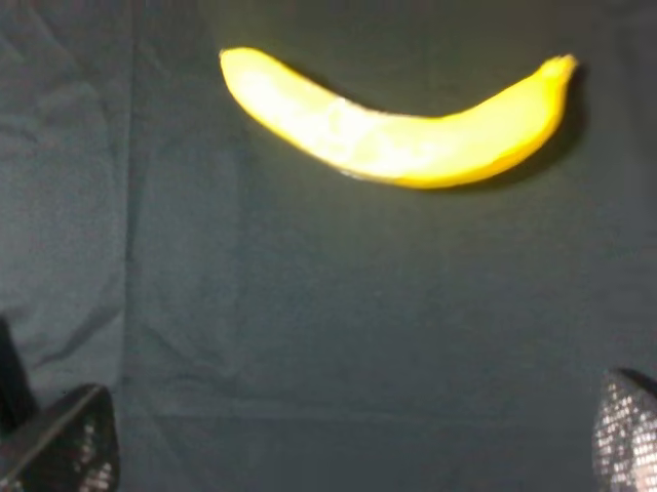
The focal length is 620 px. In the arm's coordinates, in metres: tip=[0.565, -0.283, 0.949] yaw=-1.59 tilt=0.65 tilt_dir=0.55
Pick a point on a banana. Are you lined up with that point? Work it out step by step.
Banana: at (409, 151)
Going straight down, the gripper lands at: (494, 365)
Gap right in the picture ≈ -0.031 m
Gap up in the picture ≈ 0.104 m
Picture right, in the arm's axes = (cos(yaw), sin(yaw)) = (cos(-1.59), sin(-1.59)) = (-0.019, -1.000)
Picture up, in the arm's axes = (-sin(yaw), cos(yaw)) = (1.000, -0.019)
Move = gap right × picture right + gap up × picture up = -0.031 × (-0.019, -1.000) + 0.104 × (1.000, -0.019) = (0.105, 0.029) m
Target = tip + move = (0.565, -0.283) + (0.105, 0.029) = (0.670, -0.254) m
Length of the move = √(0.105² + 0.029²) = 0.109 m
Lined up (within 0.02 m)? 0.109 ≥ 0.02, so no
